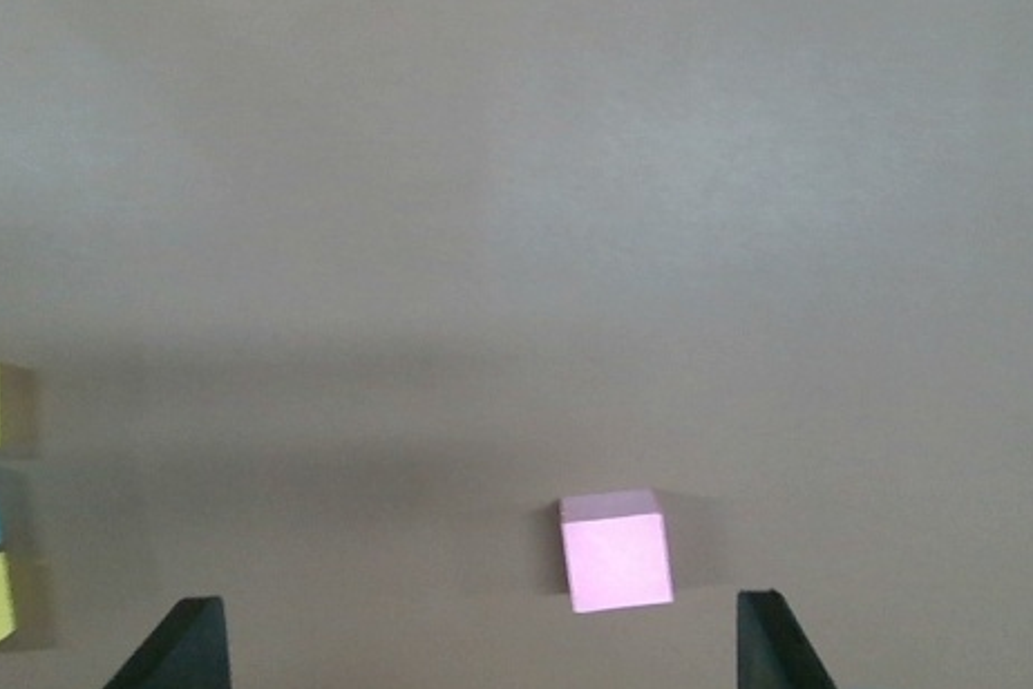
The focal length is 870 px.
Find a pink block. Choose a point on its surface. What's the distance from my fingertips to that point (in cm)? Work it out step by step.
Where the fingertips would meet: pixel (484, 600), depth ≈ 16.4 cm
Pink block: pixel (613, 533), depth ≈ 54.9 cm
Forward = object depth − fingertip depth = 54.9 − 16.4 = 38.5 cm
Right of the fingertips ≈ 5.6 cm
Down from the fingertips ≈ 9.8 cm
Straight-line distance = √(forward² + right² + down²) = √(38.5² + 5.6² + 9.8²) = 40.1 cm
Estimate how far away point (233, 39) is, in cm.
60.0
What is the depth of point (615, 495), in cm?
60.1
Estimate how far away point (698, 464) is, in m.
0.604
